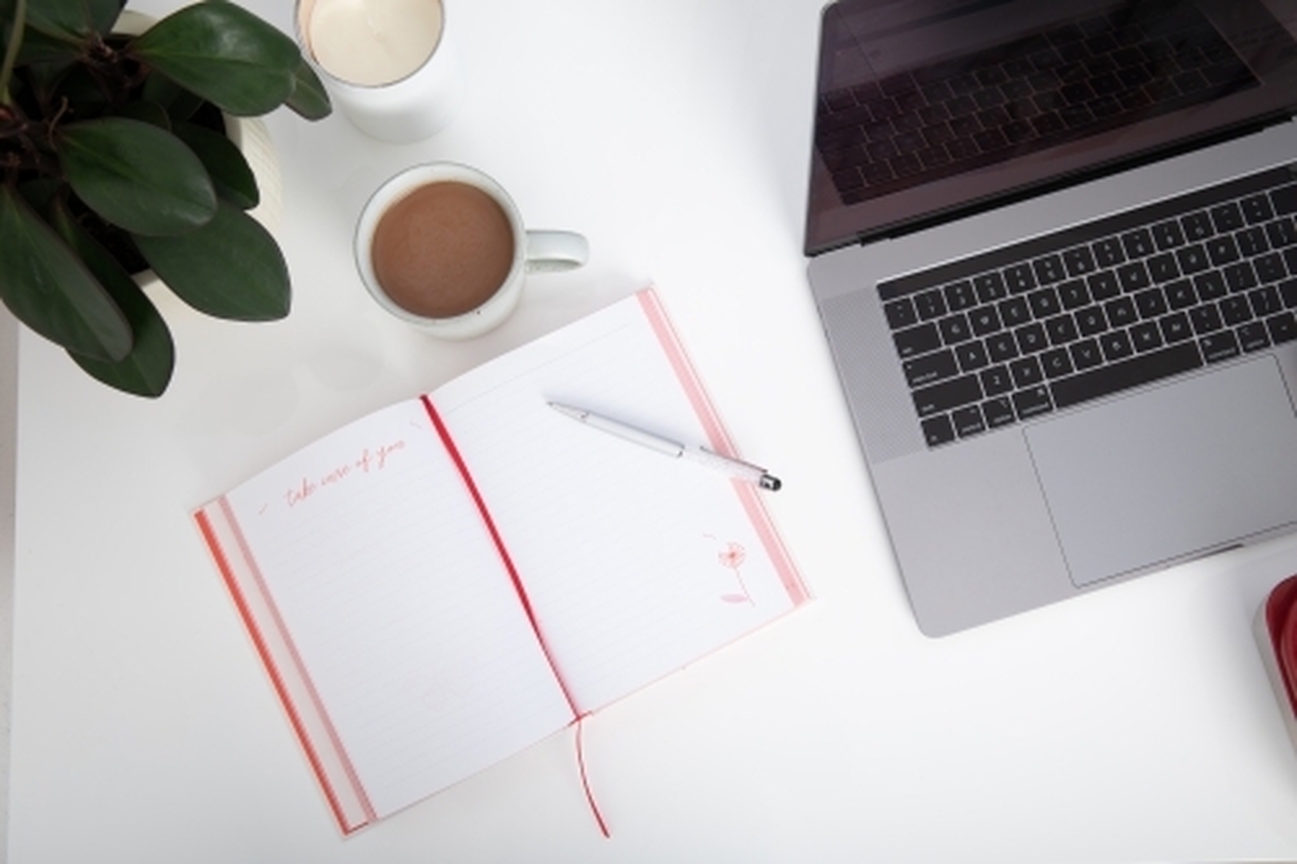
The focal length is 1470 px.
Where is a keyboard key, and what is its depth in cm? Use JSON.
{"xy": [1127, 374], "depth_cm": 85.7}
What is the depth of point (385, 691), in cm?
83.6
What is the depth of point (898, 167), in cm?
83.0
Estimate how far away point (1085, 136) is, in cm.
84.4
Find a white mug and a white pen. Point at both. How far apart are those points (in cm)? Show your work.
White mug: pixel (517, 271), depth ~ 80.9 cm
White pen: pixel (673, 447), depth ~ 83.7 cm
Difference across the image ~ 13.0 cm
Depth difference = 83.7 - 80.9 = 2.8 cm
Distance = sqrt(difference across the image**2 + depth difference**2) = sqrt(13.0**2 + 2.8**2) = 13.3 cm
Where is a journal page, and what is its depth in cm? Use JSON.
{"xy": [398, 608], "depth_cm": 83.7}
